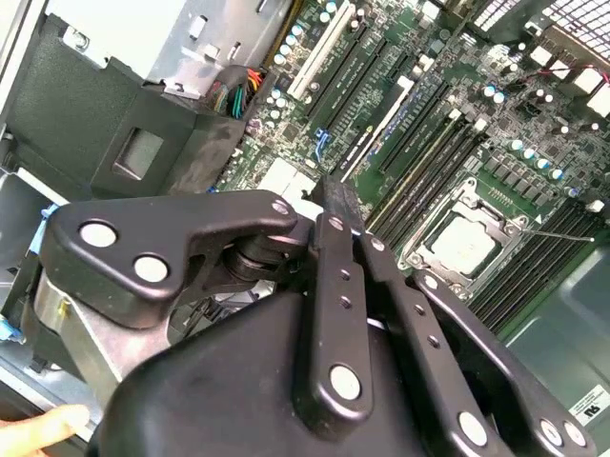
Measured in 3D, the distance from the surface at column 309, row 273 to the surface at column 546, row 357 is 0.294 meters.
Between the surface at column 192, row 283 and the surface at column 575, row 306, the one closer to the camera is the surface at column 192, row 283.
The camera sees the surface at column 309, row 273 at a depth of 0.096 meters.
